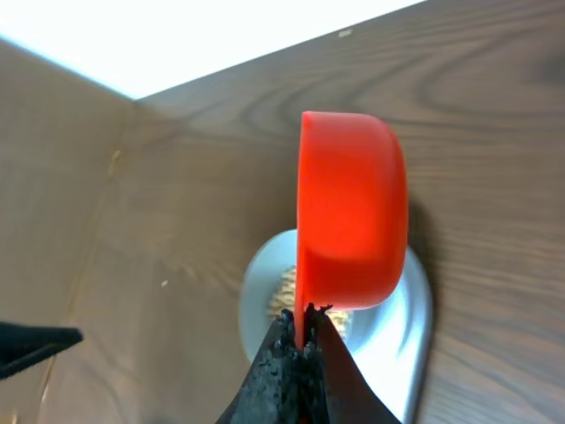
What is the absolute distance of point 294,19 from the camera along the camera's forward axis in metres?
0.476

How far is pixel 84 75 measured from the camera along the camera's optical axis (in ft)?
2.921

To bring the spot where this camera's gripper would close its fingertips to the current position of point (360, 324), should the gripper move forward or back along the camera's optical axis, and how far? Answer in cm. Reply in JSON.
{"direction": "forward", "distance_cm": 19.8}

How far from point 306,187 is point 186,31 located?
0.568 metres

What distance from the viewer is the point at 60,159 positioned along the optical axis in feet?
2.892

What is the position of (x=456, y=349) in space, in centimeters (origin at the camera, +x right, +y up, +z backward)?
(13.0, -10.2, -28.1)

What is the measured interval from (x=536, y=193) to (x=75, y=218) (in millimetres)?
930

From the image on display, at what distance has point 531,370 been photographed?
0.800 ft

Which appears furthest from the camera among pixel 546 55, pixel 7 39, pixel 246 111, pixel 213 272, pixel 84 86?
pixel 84 86

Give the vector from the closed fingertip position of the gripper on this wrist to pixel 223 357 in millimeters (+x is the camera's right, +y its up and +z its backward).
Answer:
(-74, -144, -374)

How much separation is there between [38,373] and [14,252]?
0.292 metres

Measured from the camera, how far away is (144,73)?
2.568 ft

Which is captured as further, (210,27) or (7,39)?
(7,39)

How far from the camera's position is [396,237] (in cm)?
9.7

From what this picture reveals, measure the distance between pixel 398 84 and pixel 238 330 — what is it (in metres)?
0.331

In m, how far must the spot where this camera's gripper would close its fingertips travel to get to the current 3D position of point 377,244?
0.034

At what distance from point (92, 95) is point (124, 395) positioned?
66.8cm

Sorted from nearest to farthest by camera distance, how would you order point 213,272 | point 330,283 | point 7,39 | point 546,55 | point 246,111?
point 330,283, point 546,55, point 213,272, point 246,111, point 7,39

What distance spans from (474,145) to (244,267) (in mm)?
297

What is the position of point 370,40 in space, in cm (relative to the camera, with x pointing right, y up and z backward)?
(9.9, 19.4, -42.7)

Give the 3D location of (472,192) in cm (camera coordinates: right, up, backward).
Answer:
(15.2, 1.6, -30.1)

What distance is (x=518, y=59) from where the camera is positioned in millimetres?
301

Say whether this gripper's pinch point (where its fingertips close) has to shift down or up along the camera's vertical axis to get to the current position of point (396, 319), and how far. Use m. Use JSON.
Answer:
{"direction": "down", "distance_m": 0.045}

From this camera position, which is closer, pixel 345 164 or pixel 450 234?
pixel 345 164

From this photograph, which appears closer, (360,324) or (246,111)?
(360,324)

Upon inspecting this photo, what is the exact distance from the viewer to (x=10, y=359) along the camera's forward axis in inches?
11.85

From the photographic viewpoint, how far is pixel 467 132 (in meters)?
0.316
